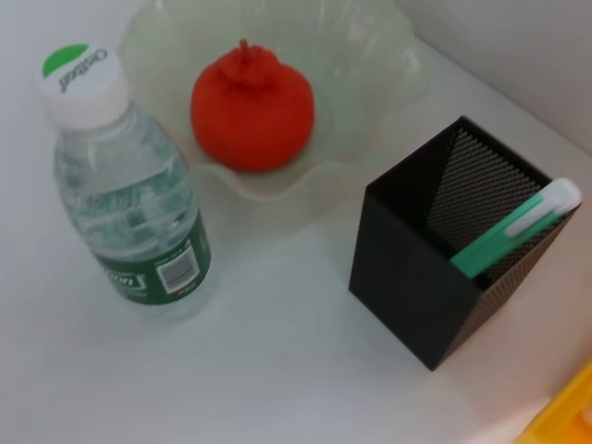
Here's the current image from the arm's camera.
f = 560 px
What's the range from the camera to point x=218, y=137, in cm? 37.1
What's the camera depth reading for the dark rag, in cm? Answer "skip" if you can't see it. skip
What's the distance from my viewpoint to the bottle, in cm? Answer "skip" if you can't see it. 24.2
